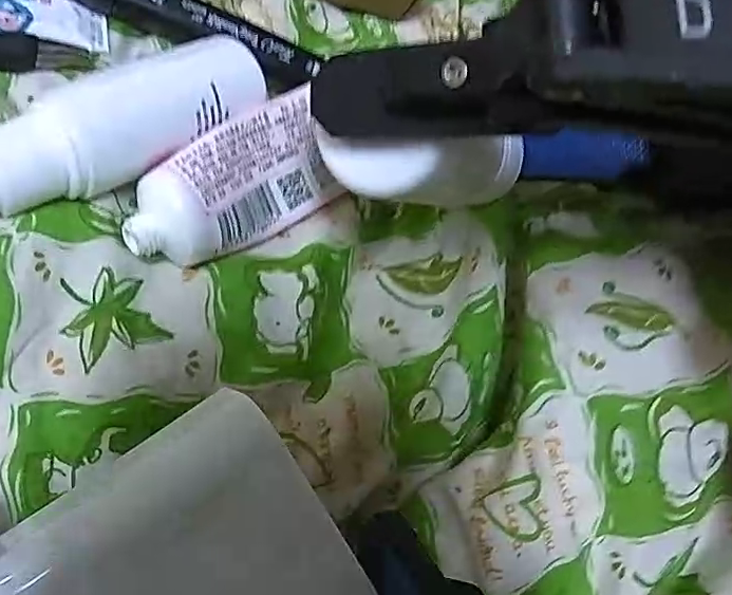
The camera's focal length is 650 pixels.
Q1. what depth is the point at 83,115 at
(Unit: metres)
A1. 0.139

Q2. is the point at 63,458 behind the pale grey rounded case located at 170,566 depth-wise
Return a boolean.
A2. true

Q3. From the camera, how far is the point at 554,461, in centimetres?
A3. 14.5

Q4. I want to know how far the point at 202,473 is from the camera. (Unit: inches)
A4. 3.6

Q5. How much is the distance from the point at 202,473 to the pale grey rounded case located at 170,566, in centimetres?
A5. 1.5

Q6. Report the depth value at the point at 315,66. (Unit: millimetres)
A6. 196

